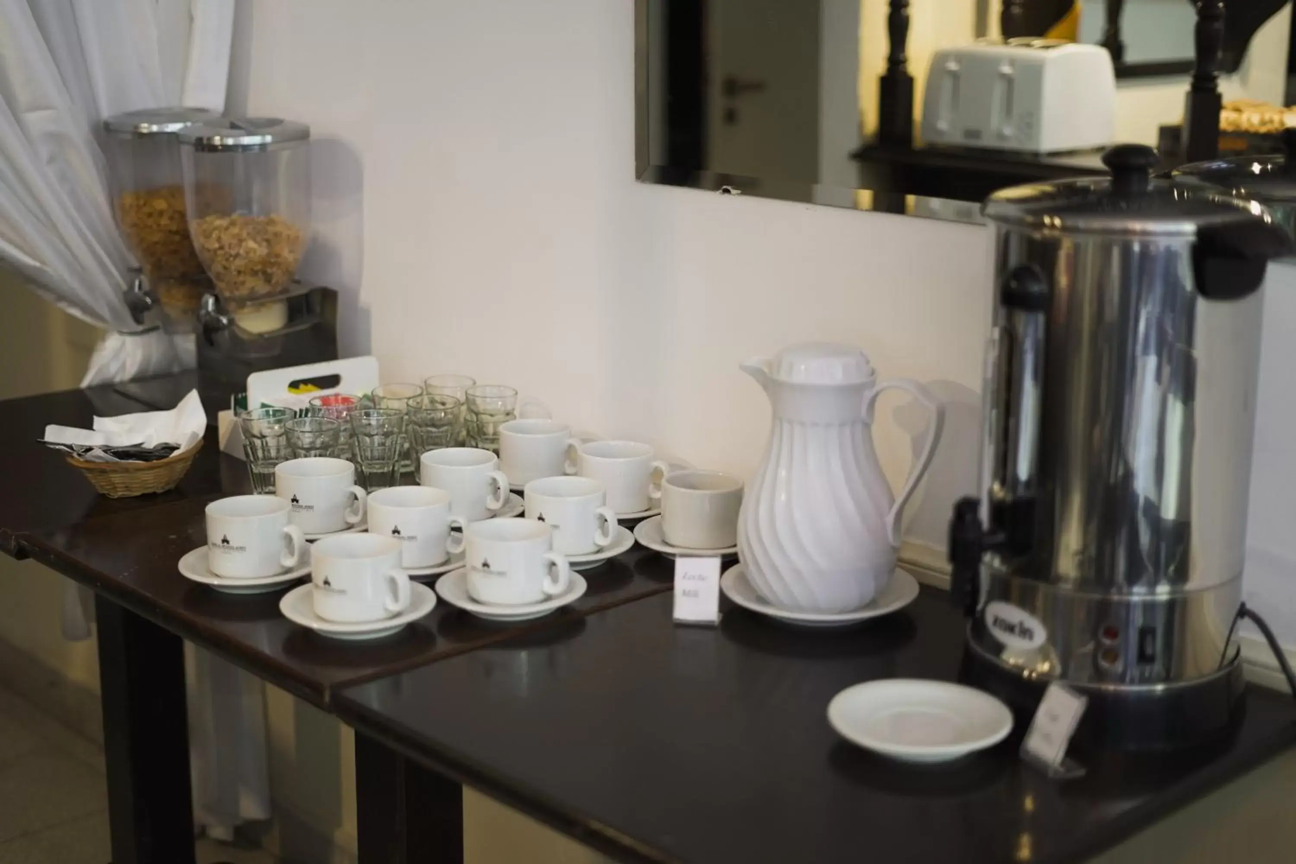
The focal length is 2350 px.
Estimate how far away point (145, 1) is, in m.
3.240
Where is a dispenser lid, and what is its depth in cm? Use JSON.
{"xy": [1120, 201], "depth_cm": 204.1}
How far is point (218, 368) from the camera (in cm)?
311.8
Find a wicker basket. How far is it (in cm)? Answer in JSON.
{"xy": [138, 474], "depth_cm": 270.7}
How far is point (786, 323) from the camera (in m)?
2.594
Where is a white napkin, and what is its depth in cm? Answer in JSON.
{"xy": [140, 428], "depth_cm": 281.9}
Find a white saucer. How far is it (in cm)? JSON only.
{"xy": [809, 618], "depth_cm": 232.1}
